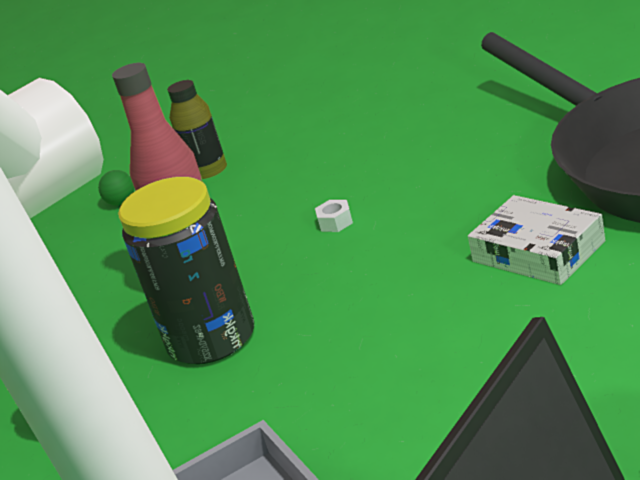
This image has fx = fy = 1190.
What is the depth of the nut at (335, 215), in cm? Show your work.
True size ≈ 3.1 cm
Opposite edges: (318, 220), (349, 211)
Apparent size = sqrt((349 - 318)^2 + (220 - 211)^2) = 32 px
Distance = focal length * true size / apparent size = 1190 * 3.1 / 32 = 115.3 cm
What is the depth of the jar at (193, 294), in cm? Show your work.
True size ≈ 16.2 cm
Opposite edges: (156, 181), (215, 360)
Apparent size = sqrt((215 - 156)^2 + (360 - 181)^2) = 188 px
Distance = focal length * true size / apparent size = 1190 * 16.2 / 188 = 102.5 cm
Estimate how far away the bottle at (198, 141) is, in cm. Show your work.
True size ≈ 11.1 cm
Opposite edges: (178, 81), (210, 176)
Apparent size = sqrt((210 - 178)^2 + (176 - 81)^2) = 100 px
Distance = focal length * true size / apparent size = 1190 * 11.1 / 100 = 132.1 cm
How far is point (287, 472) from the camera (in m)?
0.881
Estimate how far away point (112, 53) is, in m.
1.759
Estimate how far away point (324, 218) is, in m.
1.163
